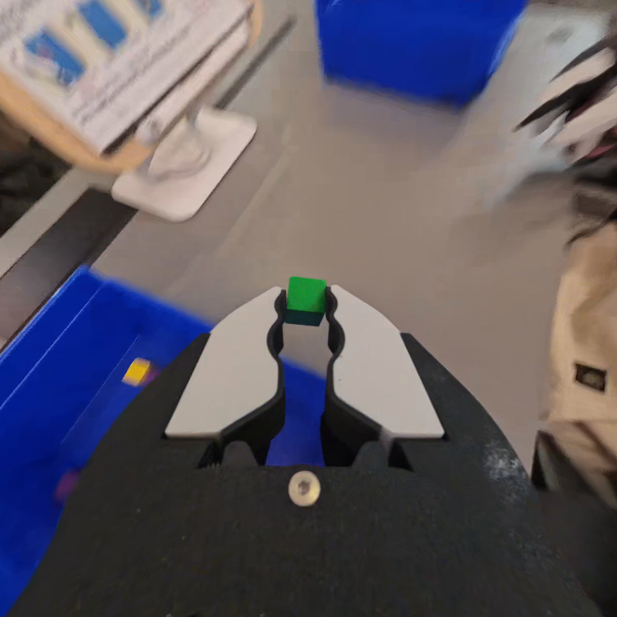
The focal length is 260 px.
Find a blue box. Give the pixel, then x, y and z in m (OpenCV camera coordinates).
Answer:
(50, 384), at (-0.251, 0.073, 0.251)

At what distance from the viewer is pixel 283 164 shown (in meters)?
0.417

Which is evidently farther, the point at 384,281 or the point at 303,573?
the point at 384,281

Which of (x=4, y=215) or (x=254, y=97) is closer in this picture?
(x=254, y=97)

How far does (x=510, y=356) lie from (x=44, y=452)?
50.1 cm

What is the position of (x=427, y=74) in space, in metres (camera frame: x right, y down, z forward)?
(0.189, -0.371, 0.410)

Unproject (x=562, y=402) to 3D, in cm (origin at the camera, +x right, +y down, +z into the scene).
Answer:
(32.0, 11.8, 32.6)

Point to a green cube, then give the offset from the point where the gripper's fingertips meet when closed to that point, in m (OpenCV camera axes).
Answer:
(306,299), offset (0.000, 0.005, -0.008)

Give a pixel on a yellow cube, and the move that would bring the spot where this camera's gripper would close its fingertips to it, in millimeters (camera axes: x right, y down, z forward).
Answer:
[137,371], offset (-186, 78, 139)

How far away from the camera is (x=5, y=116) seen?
42.34 inches

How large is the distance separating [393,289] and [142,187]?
42.2 centimetres

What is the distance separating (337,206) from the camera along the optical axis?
1.235ft

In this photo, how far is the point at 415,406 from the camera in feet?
0.224

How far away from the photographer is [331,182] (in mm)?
395

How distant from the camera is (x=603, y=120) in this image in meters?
0.250

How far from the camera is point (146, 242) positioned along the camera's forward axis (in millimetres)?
380

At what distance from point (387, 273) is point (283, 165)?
249 mm

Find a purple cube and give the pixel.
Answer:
[67, 484]

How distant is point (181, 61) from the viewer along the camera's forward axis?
11.20 inches

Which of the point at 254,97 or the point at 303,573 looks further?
the point at 254,97

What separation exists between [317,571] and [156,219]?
46.1cm
